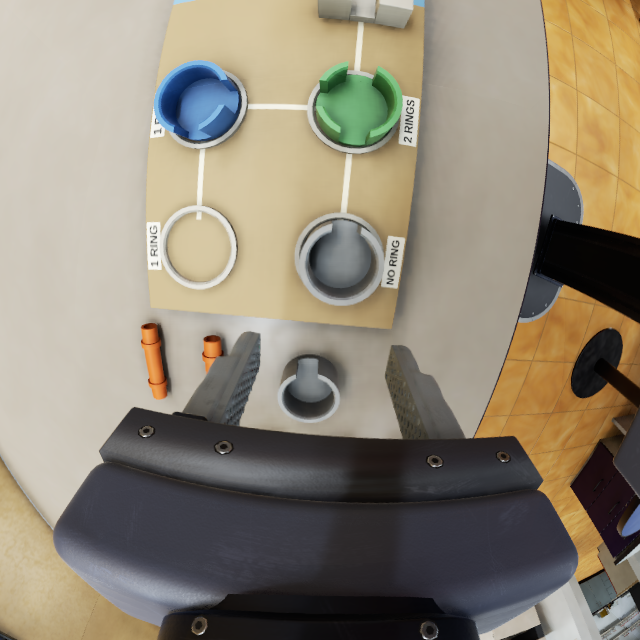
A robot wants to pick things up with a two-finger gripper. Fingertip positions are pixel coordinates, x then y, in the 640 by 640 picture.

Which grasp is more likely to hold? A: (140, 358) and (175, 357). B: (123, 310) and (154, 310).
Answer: A

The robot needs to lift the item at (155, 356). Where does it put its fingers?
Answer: [[142, 358], [174, 361]]

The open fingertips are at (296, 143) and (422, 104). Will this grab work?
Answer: Yes

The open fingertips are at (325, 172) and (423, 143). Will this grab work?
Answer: No

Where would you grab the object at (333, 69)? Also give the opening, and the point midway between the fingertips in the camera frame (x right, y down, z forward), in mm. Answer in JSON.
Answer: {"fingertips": [[299, 98], [408, 130]], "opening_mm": 72, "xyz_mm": [22, -130, 165]}

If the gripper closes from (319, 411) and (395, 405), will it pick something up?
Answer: No

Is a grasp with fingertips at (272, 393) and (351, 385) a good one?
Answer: Yes

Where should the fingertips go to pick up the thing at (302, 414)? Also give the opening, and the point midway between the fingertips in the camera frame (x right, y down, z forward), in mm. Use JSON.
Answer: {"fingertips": [[268, 378], [350, 385]], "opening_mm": 71, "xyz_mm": [-9, 54, 265]}

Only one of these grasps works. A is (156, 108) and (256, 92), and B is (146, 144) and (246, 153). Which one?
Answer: A

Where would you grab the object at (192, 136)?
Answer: [[173, 149], [241, 67]]

